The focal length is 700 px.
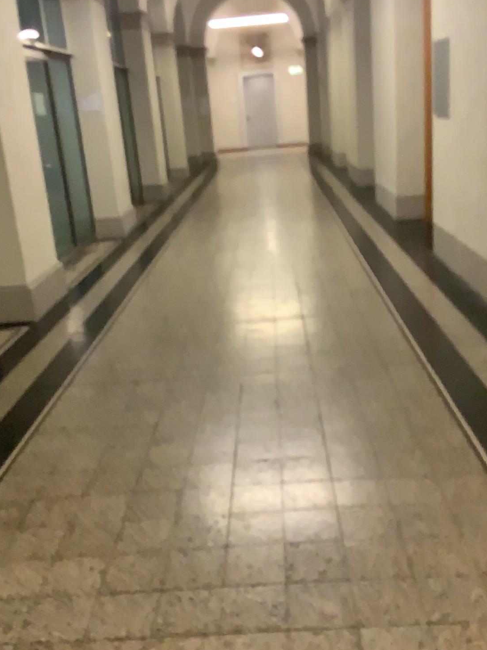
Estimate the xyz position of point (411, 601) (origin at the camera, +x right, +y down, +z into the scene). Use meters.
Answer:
(0.50, 0.82, 2.10)

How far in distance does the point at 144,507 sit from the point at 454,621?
122 cm

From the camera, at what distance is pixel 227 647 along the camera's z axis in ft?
6.57

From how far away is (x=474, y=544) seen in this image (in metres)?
2.33

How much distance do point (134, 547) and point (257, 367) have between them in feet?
5.55

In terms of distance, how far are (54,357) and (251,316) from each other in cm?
135

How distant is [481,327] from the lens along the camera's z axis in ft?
14.2

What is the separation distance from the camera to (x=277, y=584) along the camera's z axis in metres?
2.23

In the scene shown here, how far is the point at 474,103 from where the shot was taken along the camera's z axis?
15.8 ft

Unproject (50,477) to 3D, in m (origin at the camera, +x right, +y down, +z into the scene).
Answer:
(-0.82, 0.65, 3.01)

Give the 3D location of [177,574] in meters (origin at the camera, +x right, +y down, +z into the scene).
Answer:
(-0.22, 0.82, 2.33)

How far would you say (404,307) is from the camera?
15.8 feet

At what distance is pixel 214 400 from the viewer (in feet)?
11.9

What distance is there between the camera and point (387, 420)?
10.6ft

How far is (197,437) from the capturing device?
128 inches

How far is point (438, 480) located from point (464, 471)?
0.13m

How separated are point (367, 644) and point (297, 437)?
127cm
